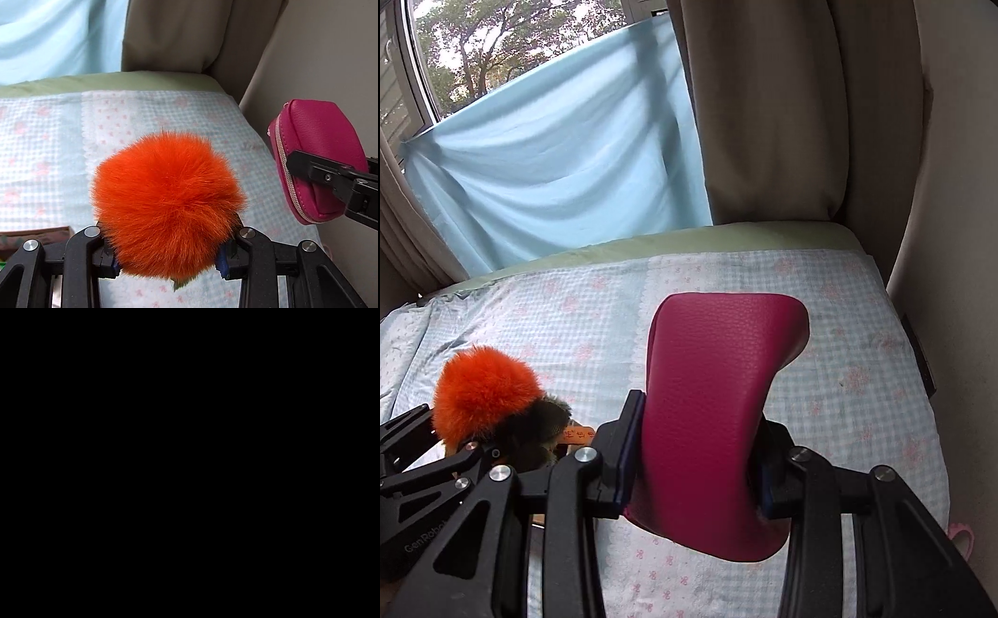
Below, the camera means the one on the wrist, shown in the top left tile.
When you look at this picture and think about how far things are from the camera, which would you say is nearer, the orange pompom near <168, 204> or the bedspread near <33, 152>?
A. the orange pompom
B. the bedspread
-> A. the orange pompom
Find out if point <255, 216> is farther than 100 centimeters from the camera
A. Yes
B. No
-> B. No
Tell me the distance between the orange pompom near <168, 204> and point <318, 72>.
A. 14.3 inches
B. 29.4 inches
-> B. 29.4 inches
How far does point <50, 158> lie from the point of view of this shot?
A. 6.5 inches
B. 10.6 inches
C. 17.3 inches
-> C. 17.3 inches
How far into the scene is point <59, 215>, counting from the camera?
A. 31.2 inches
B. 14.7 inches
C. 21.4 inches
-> B. 14.7 inches
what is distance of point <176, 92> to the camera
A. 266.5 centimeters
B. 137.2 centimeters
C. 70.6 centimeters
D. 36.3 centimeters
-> C. 70.6 centimeters
